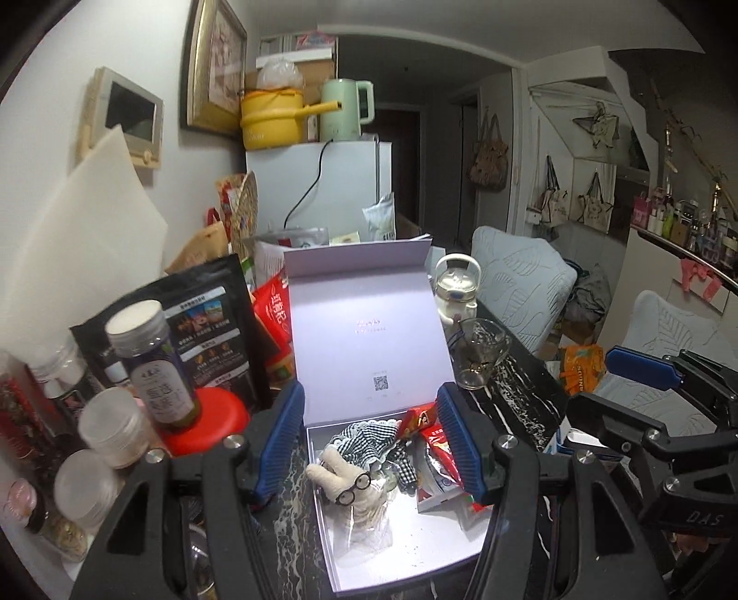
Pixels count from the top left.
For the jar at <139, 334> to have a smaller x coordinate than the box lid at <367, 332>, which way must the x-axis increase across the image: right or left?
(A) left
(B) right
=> B
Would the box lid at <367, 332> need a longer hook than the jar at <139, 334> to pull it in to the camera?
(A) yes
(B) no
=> A
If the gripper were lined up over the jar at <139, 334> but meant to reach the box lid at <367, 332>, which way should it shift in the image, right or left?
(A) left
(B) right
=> B
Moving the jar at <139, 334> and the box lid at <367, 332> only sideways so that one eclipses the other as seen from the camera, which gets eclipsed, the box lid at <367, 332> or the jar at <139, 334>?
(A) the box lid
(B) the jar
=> A
